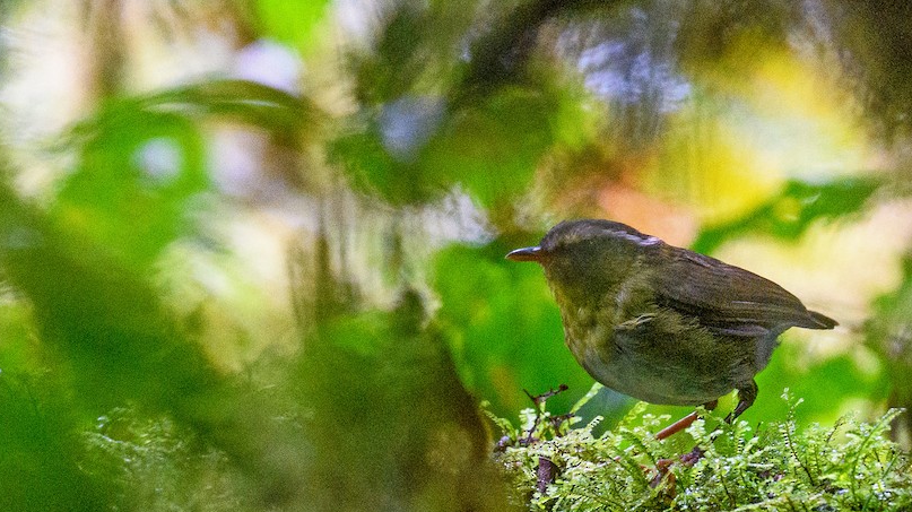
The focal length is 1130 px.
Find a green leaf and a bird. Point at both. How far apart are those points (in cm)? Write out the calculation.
Green leaf: pixel (795, 211), depth ≈ 48.2 cm
Bird: pixel (662, 315), depth ≈ 45.1 cm
Gap across the image ≈ 7.5 cm
Depth gap = 48.2 − 45.1 = 3.1 cm
Distance = √(gap across the image² + depth gap²) = √(7.5² + 3.1²) = 8.1 cm
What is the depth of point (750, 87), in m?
0.467
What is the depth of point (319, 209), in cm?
40.0
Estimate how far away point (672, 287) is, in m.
0.455
